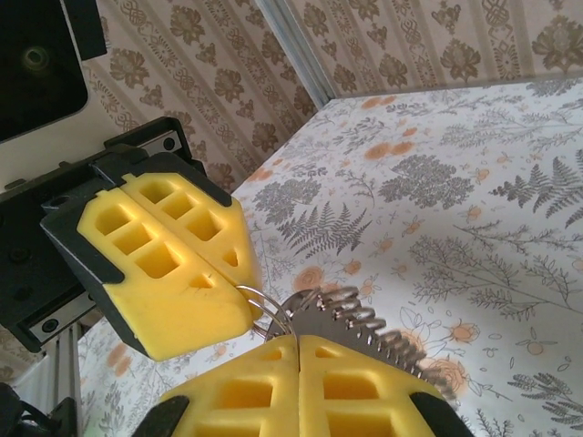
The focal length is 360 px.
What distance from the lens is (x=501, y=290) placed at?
0.940 ft

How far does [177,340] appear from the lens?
109 mm

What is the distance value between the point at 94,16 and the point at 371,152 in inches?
18.54

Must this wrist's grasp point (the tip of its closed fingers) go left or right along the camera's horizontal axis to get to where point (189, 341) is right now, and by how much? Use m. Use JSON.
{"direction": "left", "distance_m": 0.033}

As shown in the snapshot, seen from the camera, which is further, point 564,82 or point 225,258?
point 564,82

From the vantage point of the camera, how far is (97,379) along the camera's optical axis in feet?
1.68

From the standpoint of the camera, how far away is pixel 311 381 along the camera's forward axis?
68 mm

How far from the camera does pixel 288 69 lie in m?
0.82

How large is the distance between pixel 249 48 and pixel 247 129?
17.1cm

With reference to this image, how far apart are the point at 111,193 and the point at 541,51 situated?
1.857 ft

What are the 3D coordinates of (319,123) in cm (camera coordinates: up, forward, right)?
(20.0, 74.9, 5.3)

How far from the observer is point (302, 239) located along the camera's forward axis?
48.3cm

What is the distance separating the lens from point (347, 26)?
68.0cm

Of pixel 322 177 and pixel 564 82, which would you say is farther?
pixel 322 177

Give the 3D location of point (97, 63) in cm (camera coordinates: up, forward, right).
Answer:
(27.5, 62.4, -34.8)

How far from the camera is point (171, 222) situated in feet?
0.37

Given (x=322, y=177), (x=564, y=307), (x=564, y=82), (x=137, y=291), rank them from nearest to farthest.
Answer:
(x=137, y=291), (x=564, y=307), (x=564, y=82), (x=322, y=177)

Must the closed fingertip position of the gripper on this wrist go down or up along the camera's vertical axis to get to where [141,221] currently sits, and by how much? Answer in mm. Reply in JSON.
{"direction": "up", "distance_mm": 34}

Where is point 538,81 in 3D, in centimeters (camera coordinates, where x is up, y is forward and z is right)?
(17.7, 45.5, 31.7)

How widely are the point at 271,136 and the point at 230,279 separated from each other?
76.2 cm

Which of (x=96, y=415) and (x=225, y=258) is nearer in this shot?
(x=225, y=258)

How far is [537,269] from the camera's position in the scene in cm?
28.3

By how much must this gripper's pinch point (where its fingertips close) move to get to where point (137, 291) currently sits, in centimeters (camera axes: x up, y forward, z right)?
(1.5, 0.4, -4.5)

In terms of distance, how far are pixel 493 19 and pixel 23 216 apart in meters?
0.58

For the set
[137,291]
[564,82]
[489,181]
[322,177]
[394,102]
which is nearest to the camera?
[137,291]

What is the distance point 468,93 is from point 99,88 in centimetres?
62.0

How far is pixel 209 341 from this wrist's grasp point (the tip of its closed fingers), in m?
0.03
